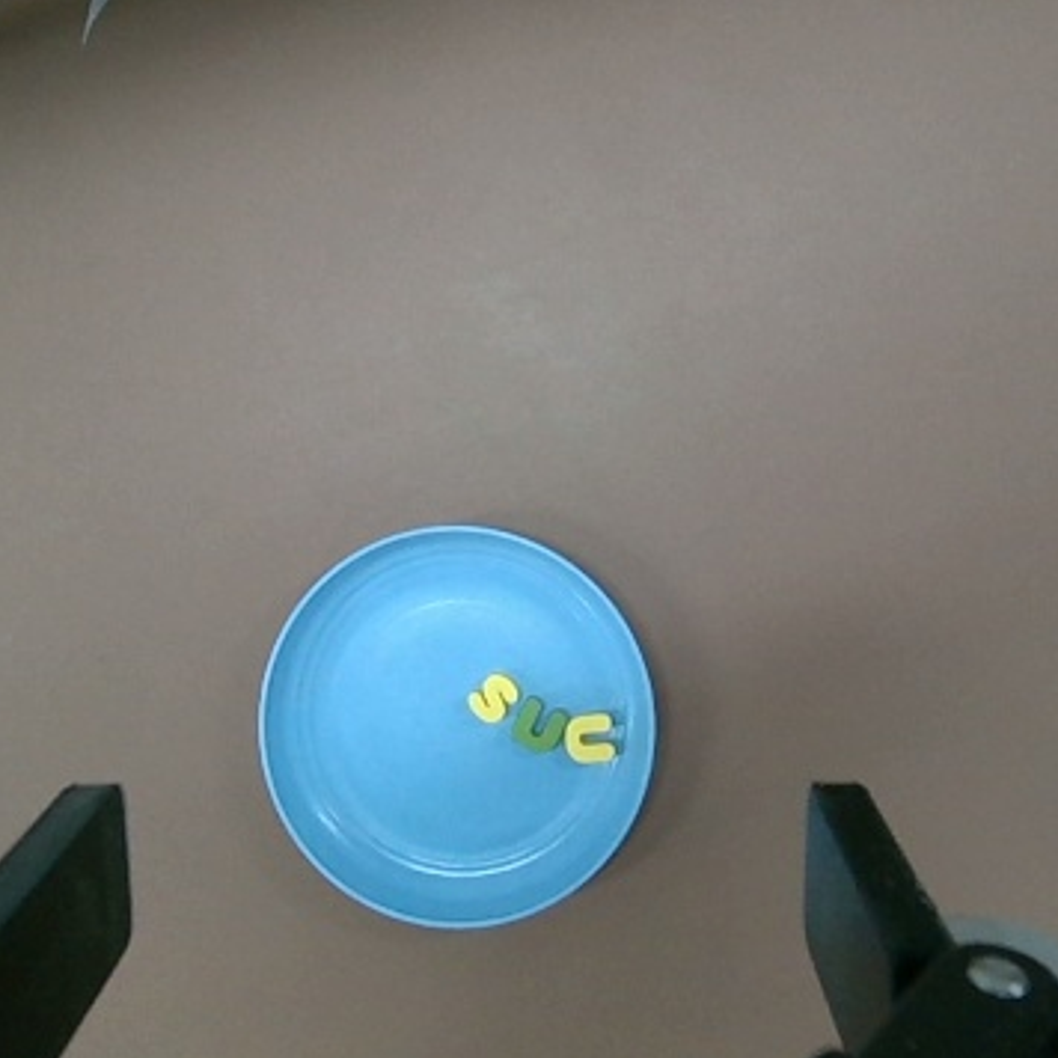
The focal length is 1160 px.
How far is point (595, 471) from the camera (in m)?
0.595
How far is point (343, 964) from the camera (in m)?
0.587
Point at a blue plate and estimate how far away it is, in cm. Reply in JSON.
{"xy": [459, 797], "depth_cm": 58.3}
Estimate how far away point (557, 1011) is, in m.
0.579
